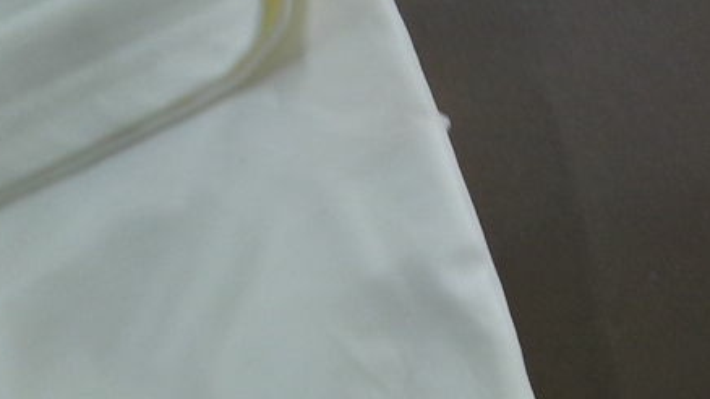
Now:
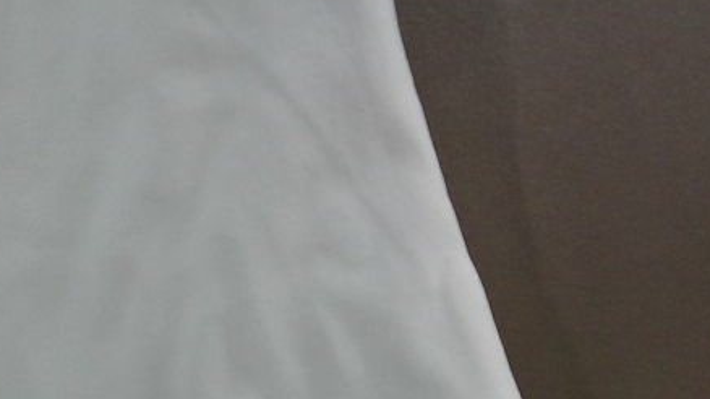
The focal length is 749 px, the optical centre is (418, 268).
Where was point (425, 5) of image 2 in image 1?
[553, 370]
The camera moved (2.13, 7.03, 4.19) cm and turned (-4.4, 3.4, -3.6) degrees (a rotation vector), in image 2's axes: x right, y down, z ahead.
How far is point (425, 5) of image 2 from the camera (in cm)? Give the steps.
In image 1: (553, 370)
Lens distortion: small
Without the rotation = (553, 370) rotated by (4.4, -3.4, 3.6) degrees = (502, 318)
Parallax in y = 318 − 5 = 313 px
Pixels from centre = 318 − 268 = 50 px
Depth = (focal length × move down − pixels from centre × move ahead) / parallax = (749 × 7.03 − 50 × 4.19) / 313 = (5265.47 − 209.5) / 313 = 5055.97 / 313 = 16.2 cm
